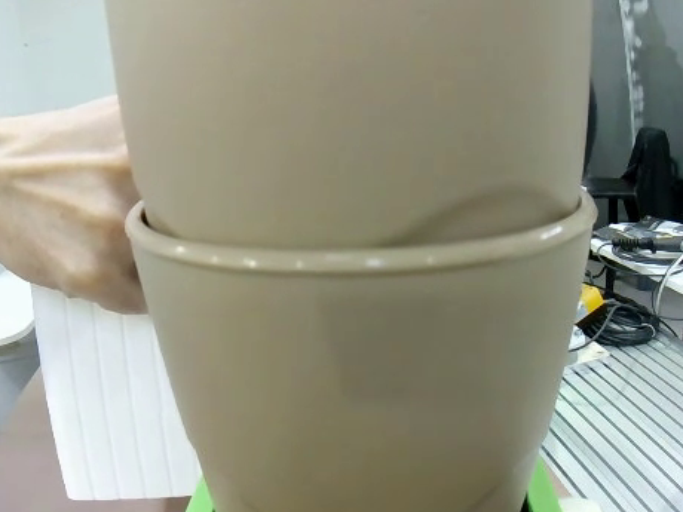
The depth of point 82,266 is 19 centimeters.
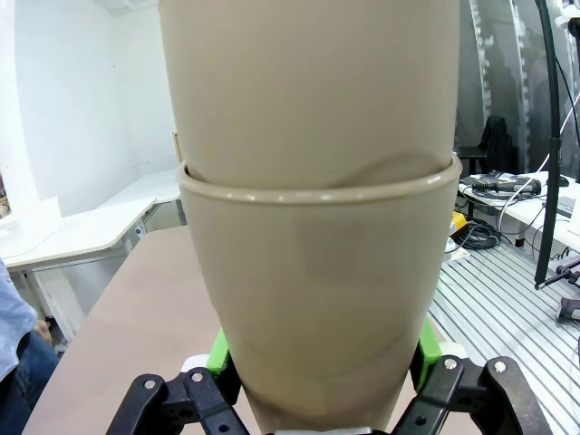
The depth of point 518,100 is 245 centimeters.
